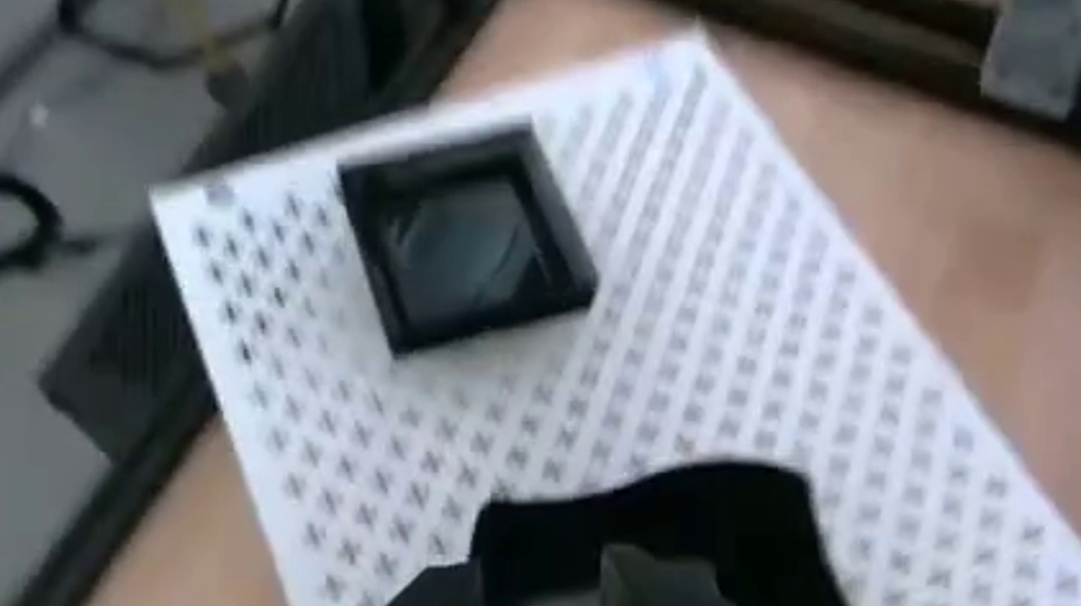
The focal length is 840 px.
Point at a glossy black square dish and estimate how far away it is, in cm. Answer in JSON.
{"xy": [463, 227], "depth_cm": 25.6}
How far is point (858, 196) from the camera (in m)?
0.468
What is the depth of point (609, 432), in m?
0.255
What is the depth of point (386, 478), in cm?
24.6
